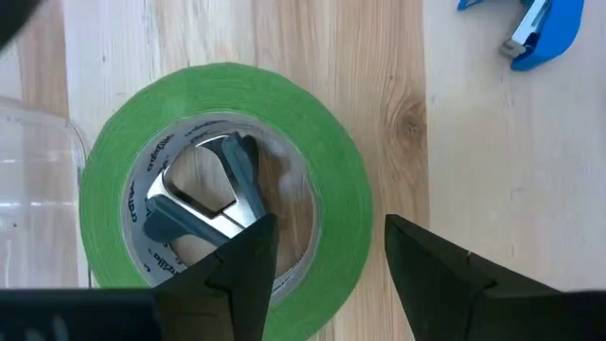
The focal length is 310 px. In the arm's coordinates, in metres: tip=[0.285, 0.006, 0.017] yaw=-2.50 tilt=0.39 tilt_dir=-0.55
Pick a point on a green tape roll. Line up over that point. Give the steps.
Green tape roll: pixel (218, 88)
Spot straight below the gripper: (334, 225)
Gap right in the picture ≈ -0.043 m
Gap up in the picture ≈ 0.051 m
Picture right, in the arm's axes = (cos(yaw), sin(yaw)) = (cos(-2.50), sin(-2.50)) = (-0.801, -0.598)
Picture up, in the arm's axes = (-sin(yaw), cos(yaw)) = (0.598, -0.801)
Move = gap right * picture right + gap up * picture up = -0.043 * (-0.801, -0.598) + 0.051 * (0.598, -0.801) = (0.065, -0.015) m
Goal = tip + move = (0.285, 0.006) + (0.065, -0.015) = (0.350, -0.009) m
Length of the move = sqrt(0.065^2 + (-0.015)^2) = 0.067 m
Lined up before moving (within 0.02 m)? 0.067 >= 0.02, so no
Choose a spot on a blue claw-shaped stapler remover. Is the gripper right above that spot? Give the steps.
Blue claw-shaped stapler remover: pixel (543, 36)
Spot straight below the gripper: (334, 225)
Gap right in the picture ≈ 0.078 m
Gap up in the picture ≈ 0.070 m
Picture right, in the arm's axes = (cos(yaw), sin(yaw)) = (cos(-2.50), sin(-2.50)) = (-0.801, -0.598)
Picture up, in the arm's axes = (-sin(yaw), cos(yaw)) = (0.598, -0.801)
Move = gap right * picture right + gap up * picture up = 0.078 * (-0.801, -0.598) + 0.070 * (0.598, -0.801) = (-0.021, -0.103) m
Goal = tip + move = (0.285, 0.006) + (-0.021, -0.103) = (0.264, -0.097) m
Length of the move = sqrt((-0.021)^2 + (-0.103)^2) = 0.105 m
Lined up (within 0.02 m)? 0.105 >= 0.02, so no
